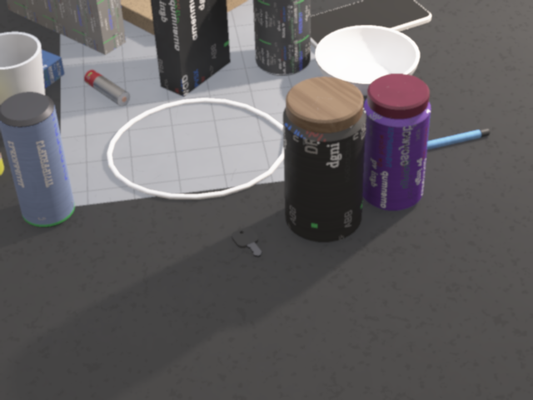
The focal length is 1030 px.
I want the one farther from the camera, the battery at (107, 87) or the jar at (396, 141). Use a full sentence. Between the battery at (107, 87) and the jar at (396, 141), the one lying at greater depth is the battery.
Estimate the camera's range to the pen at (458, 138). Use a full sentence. Looking through the camera, the pen at (458, 138) is about 1.108 m away.
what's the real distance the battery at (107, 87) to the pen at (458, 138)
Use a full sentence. The actual distance between the battery at (107, 87) and the pen at (458, 138) is close to 0.401 m.
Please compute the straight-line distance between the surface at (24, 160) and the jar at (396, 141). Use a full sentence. The Euclidean distance from the surface at (24, 160) to the jar at (396, 141) measures 0.350 m.
